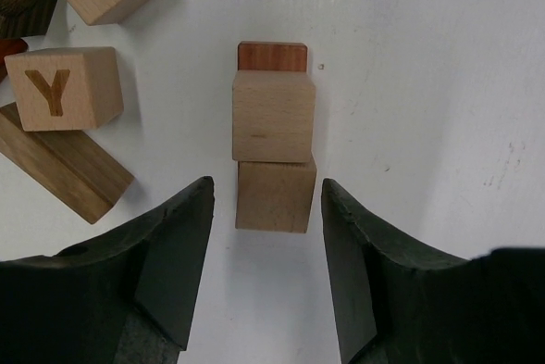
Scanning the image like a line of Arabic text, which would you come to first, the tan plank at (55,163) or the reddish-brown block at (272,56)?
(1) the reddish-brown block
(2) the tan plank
(1) the reddish-brown block
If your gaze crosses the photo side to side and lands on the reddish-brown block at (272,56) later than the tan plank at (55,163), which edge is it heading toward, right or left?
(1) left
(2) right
(2) right
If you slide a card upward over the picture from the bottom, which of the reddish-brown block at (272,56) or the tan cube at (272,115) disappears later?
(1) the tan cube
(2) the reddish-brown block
(2) the reddish-brown block
